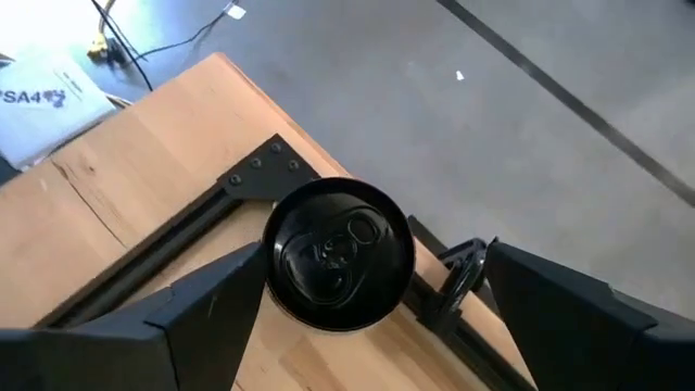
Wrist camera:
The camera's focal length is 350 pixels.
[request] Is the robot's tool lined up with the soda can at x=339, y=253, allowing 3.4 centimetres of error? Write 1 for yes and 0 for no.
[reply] 1
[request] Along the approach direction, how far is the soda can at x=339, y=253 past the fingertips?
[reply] ~1.1 centimetres
